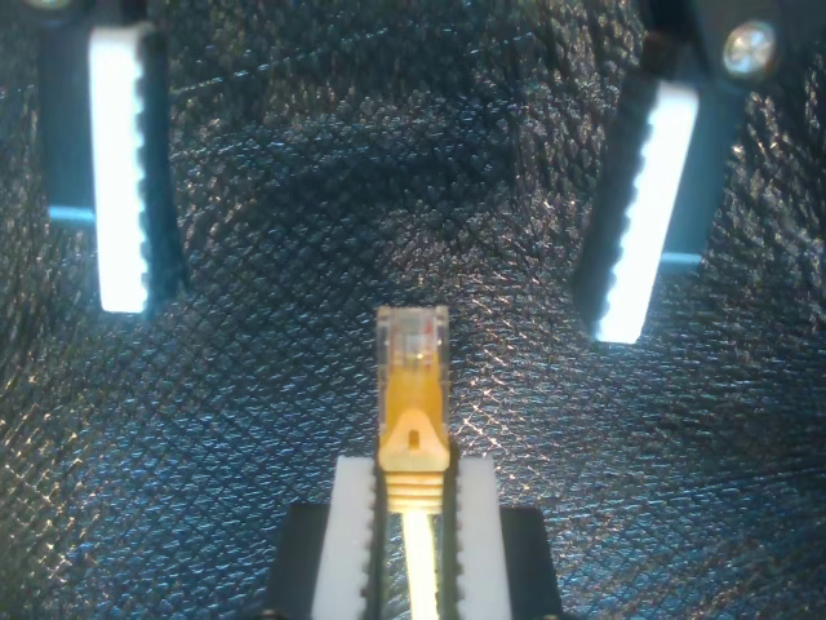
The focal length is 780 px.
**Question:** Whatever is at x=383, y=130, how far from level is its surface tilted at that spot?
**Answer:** 0 deg

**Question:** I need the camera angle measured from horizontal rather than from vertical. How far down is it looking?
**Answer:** 90 deg

